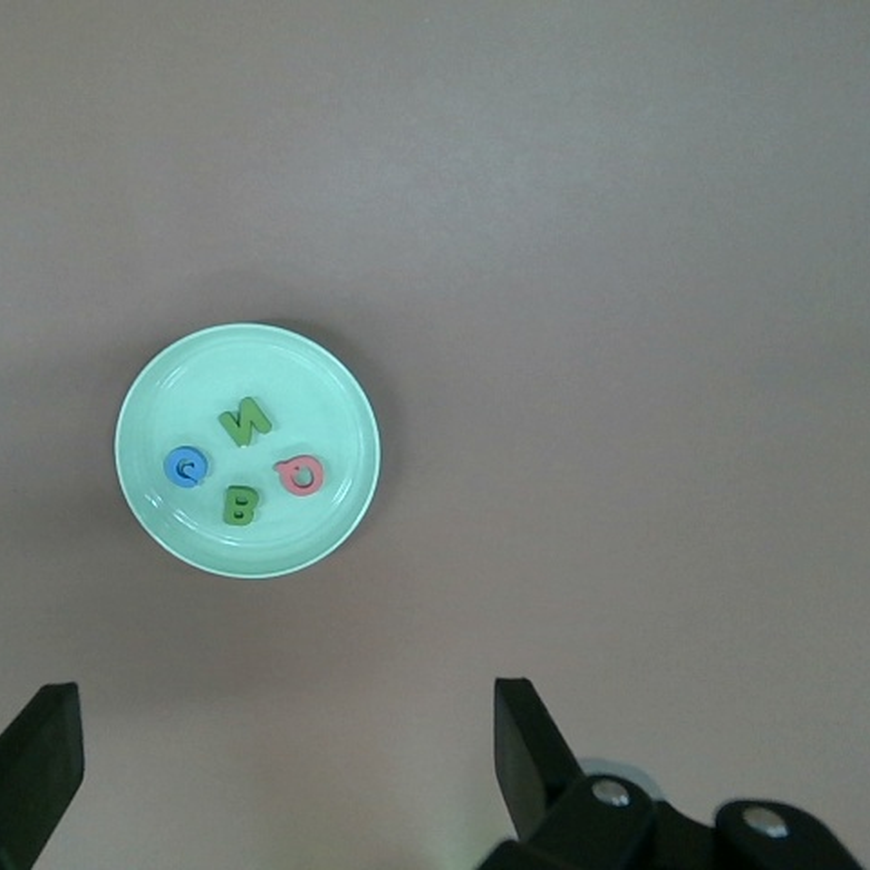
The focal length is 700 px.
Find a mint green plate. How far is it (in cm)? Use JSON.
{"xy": [198, 379], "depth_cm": 53.3}
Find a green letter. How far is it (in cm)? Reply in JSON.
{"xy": [240, 426], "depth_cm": 53.9}
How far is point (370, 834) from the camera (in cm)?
64.1
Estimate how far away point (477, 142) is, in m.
0.49
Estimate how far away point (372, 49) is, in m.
0.48
